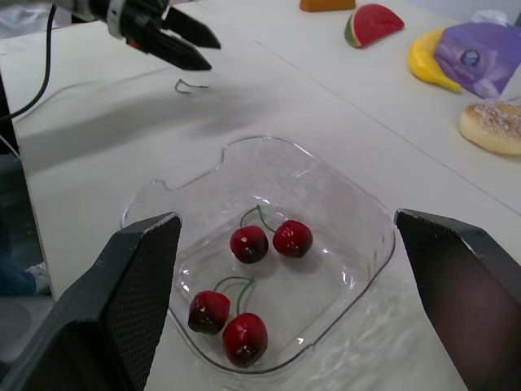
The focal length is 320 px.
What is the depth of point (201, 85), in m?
0.451
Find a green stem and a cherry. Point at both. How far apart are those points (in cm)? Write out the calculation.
Green stem: pixel (257, 208), depth ≈ 30.3 cm
Cherry: pixel (294, 236), depth ≈ 25.3 cm
Gap across the image ≈ 3.6 cm
Depth gap = 30.3 − 25.3 = 5.0 cm
Straight-line distance = √(gap across the image² + depth gap²) = √(3.6² + 5.0²) = 6.2 cm
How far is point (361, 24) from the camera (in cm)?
53.6
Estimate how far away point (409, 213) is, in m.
0.094
